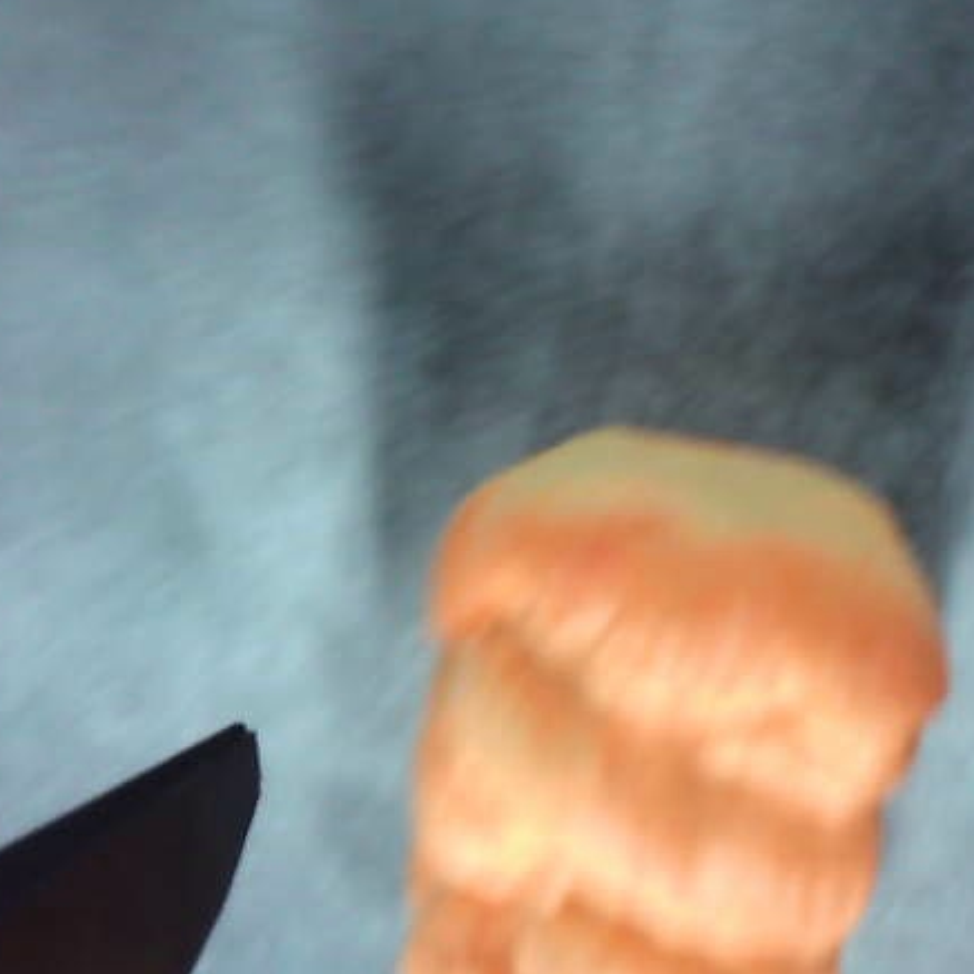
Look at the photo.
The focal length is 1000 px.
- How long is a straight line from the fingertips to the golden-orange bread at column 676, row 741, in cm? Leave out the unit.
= 2.1
